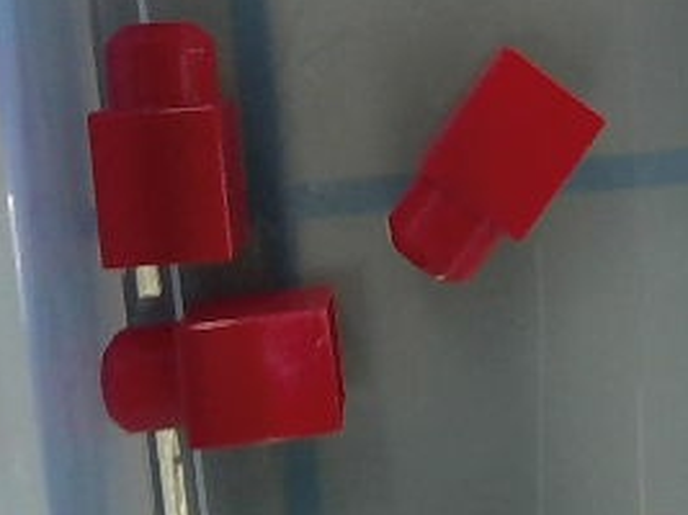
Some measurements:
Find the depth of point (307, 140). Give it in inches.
12.3 in
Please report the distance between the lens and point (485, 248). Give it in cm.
28.9 cm
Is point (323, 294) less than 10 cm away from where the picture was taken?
nope
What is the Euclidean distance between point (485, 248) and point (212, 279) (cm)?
7.7 cm
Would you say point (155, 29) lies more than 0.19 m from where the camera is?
yep
